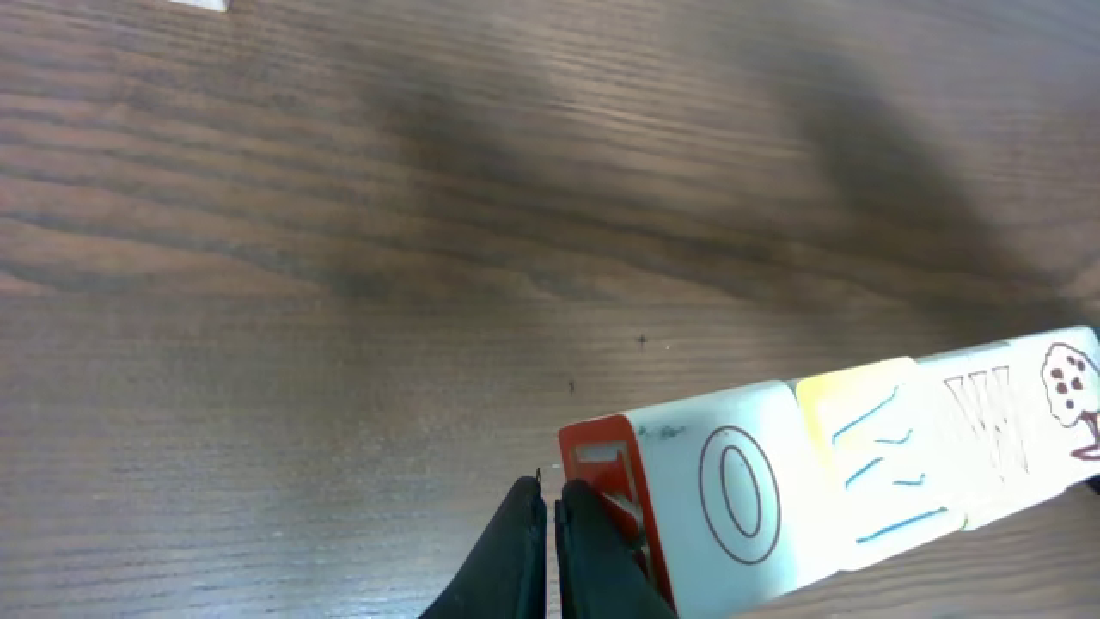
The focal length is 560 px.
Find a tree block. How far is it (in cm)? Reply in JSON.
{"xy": [1071, 387], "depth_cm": 11.6}
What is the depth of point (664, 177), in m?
0.263
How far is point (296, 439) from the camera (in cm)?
19.3
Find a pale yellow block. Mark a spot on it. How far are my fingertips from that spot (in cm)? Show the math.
Where the fingertips would meet: at (548, 507), depth ≈ 9.5 cm
Pale yellow block: at (877, 456), depth ≈ 9.3 cm
Ahead = object depth − fingertip depth = 9.3 − 9.5 = -0.2 cm
Right of the fingertips ≈ 5.5 cm
Down from the fingertips ≈ -0.9 cm
Straight-line distance = √(ahead² + right² + down²) = √((-0.2)² + 5.5² + (-0.9)²) = 5.6 cm
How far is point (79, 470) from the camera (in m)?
0.172
